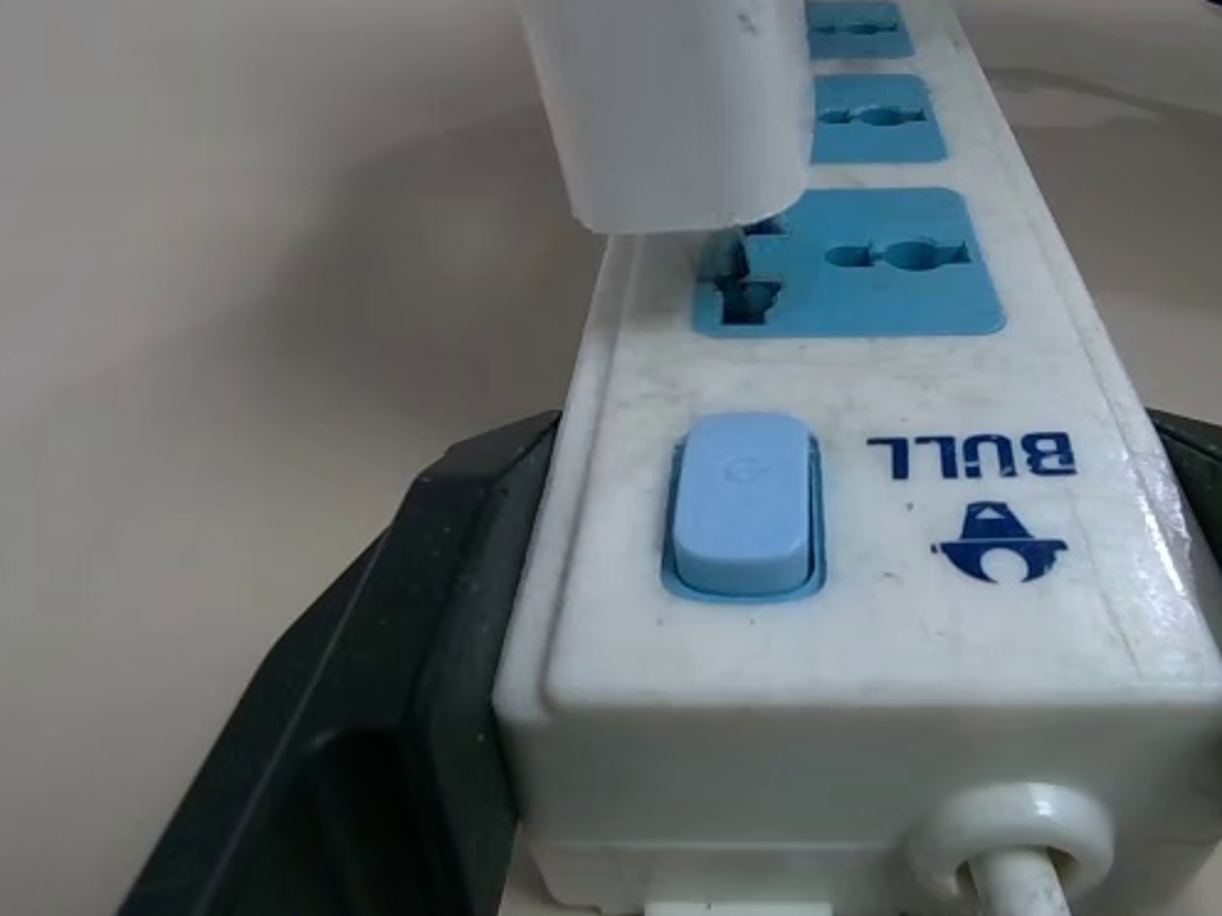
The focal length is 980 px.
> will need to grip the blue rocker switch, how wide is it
12mm
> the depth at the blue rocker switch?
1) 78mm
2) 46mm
1
